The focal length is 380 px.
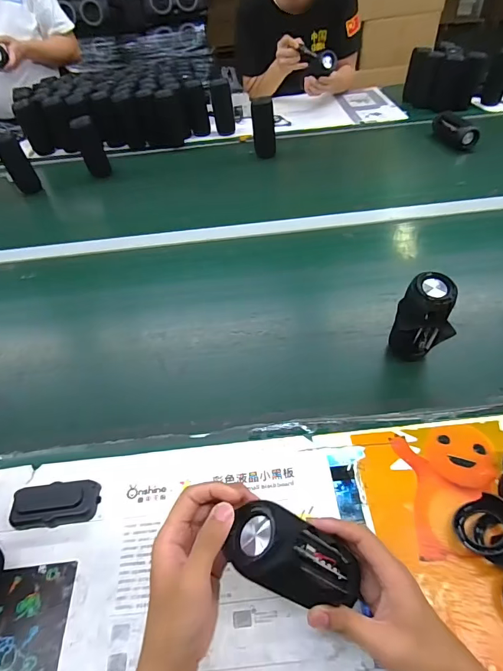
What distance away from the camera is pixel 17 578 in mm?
453

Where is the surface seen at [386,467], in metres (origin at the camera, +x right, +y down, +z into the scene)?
(0.179, 0.174, 0.504)

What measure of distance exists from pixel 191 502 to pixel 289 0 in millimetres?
1547

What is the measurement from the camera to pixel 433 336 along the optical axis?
580mm

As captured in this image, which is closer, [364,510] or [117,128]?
[364,510]

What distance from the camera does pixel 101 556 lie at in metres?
0.461

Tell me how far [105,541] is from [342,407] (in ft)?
1.212

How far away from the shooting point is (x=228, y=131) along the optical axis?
133.4 cm

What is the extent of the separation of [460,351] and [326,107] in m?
1.184

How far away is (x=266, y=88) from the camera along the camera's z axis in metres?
1.455

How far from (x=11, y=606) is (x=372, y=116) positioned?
1.582 meters

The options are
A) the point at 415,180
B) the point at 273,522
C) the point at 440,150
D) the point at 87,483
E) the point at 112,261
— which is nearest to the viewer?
the point at 273,522

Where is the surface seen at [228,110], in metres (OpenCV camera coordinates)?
(-0.079, -0.760, 1.290)

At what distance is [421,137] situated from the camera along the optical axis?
4.113 feet

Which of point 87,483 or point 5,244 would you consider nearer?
point 87,483

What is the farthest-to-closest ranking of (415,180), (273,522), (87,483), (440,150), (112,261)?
(415,180), (440,150), (112,261), (87,483), (273,522)

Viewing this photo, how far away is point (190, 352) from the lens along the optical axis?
679 millimetres

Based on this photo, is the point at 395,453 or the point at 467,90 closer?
the point at 395,453

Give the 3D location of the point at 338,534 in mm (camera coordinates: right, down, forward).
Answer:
(87, 199, 381)

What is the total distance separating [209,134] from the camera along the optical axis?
132.6cm

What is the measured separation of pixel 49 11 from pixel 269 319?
1.551 meters

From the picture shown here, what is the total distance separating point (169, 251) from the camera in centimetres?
96.8

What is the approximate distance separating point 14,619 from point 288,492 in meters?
0.343
